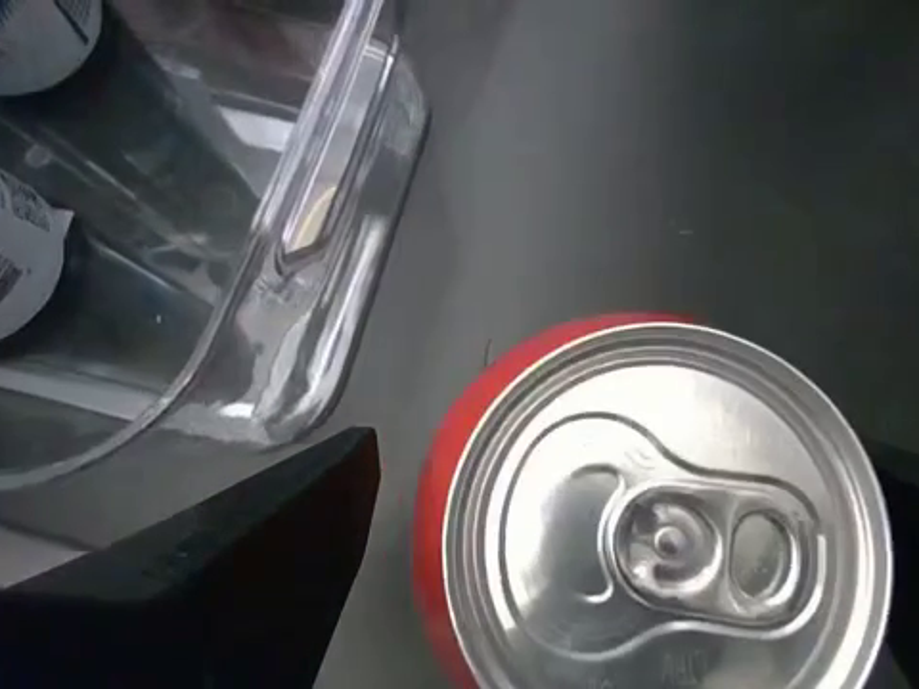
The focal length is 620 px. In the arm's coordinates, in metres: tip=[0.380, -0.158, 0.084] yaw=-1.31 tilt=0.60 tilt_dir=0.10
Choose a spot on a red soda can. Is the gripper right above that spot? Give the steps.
Red soda can: at (665, 517)
Spot straight below the gripper: (602, 457)
Error right in the image: about 0.002 m
Error up in the image: about -0.010 m
Image right, in the arm's axes = (cos(yaw), sin(yaw)) = (cos(-1.31), sin(-1.31)) = (0.258, -0.966)
Image up, in the arm's axes = (-sin(yaw), cos(yaw)) = (0.966, 0.258)
Move = error right * image right + error up * image up = 0.002 * (0.258, -0.966) + (-0.010) * (0.966, 0.258) = (-0.009, -0.005) m
Goal = tip + move = (0.380, -0.158) + (-0.009, -0.005) = (0.371, -0.163) m
Length of the move = sqrt((-0.009)^2 + (-0.005)^2) = 0.010 m
Lined up (within 0.02 m)? 0.010 < 0.02, so yes
